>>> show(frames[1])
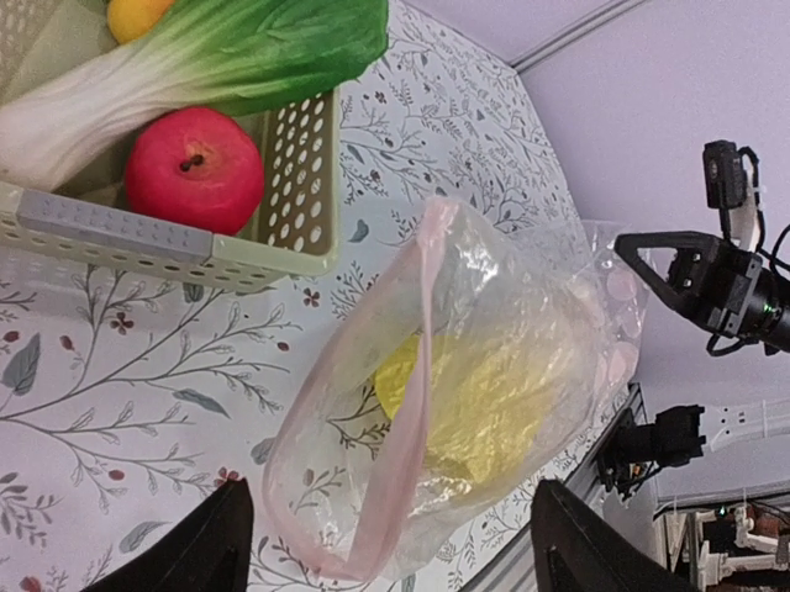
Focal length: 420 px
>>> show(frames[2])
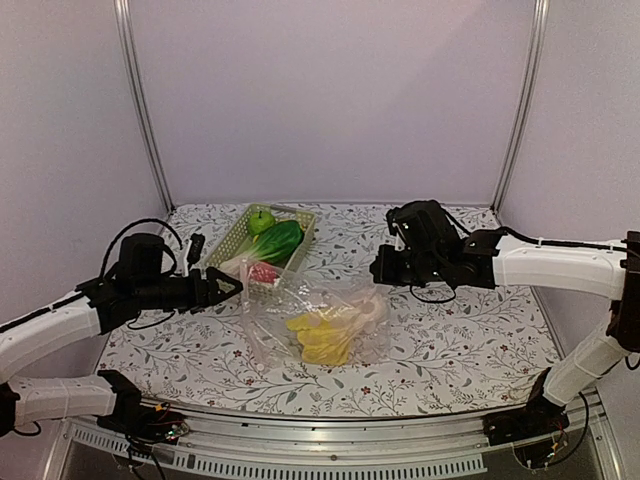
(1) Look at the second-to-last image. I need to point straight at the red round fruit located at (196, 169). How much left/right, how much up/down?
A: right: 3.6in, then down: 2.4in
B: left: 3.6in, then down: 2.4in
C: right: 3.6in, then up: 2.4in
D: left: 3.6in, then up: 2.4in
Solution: D
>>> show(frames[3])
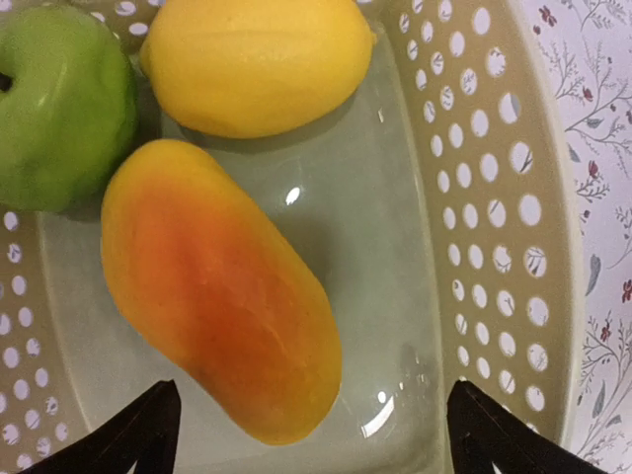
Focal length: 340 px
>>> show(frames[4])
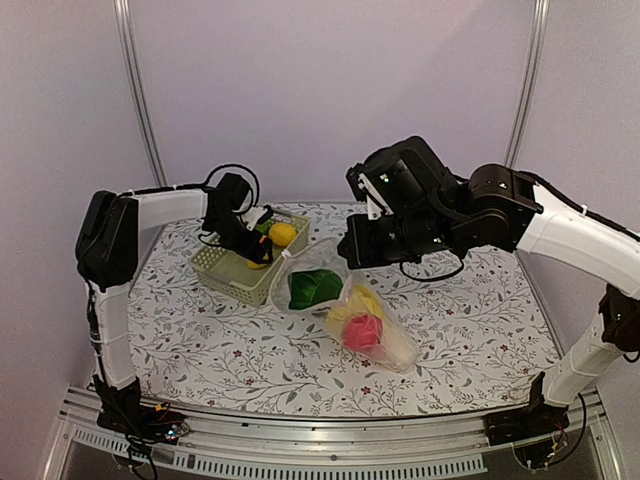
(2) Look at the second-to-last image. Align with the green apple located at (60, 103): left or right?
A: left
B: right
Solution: A
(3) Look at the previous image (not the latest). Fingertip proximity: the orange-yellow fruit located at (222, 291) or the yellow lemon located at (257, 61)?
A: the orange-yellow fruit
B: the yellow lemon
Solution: A
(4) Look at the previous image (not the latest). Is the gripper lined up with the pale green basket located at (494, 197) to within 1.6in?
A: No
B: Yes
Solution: A
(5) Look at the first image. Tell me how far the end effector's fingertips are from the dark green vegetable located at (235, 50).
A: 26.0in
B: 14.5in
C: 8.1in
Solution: C
